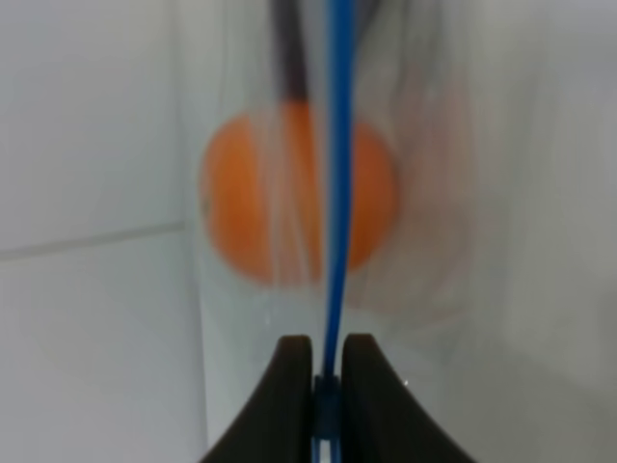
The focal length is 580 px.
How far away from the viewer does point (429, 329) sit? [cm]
I'd estimate 23.3 centimeters.
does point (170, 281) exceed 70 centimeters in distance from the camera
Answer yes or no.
No.
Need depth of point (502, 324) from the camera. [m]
Depth: 0.203 meters.
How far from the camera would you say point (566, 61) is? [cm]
The depth is 16.2 centimeters.
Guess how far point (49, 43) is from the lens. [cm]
45.6 centimeters or so.
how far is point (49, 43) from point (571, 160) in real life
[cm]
The distance is about 41.9 centimeters.
